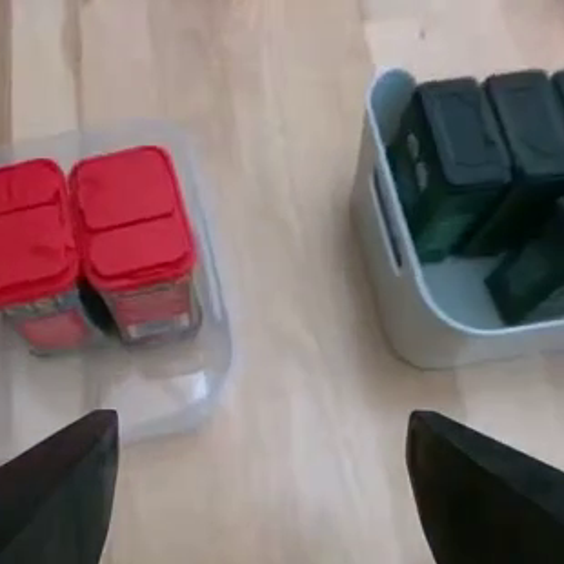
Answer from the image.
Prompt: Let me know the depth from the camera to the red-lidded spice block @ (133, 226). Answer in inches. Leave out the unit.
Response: 9.8

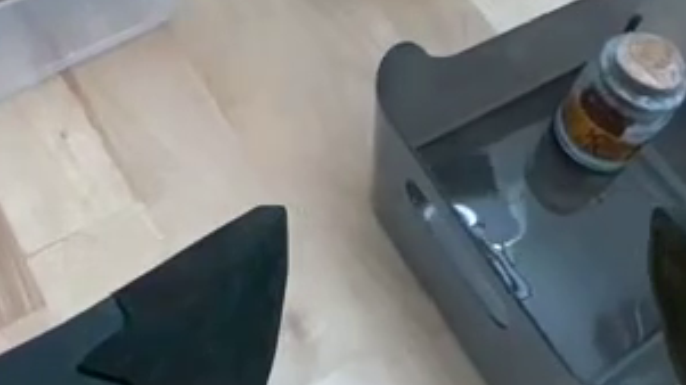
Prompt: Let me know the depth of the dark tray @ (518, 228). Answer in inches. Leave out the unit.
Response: 12.5

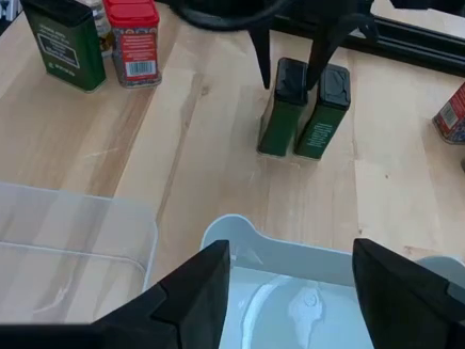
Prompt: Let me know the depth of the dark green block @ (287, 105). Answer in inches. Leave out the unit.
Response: 12.1

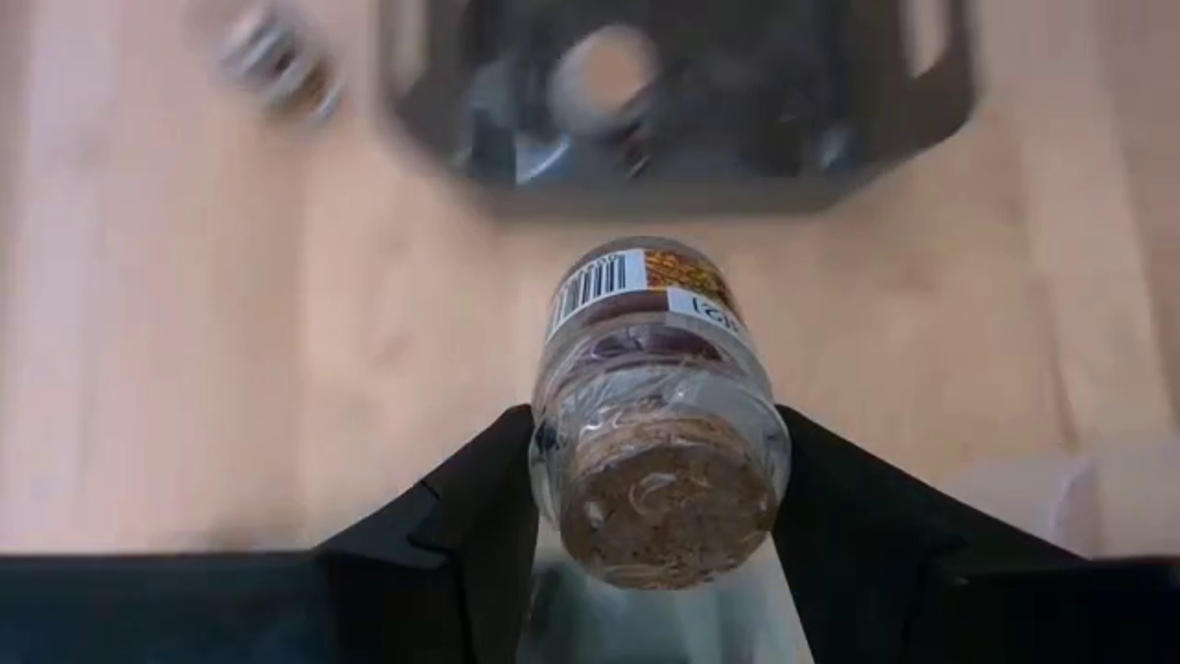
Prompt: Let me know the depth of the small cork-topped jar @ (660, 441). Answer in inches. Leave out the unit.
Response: 3.0

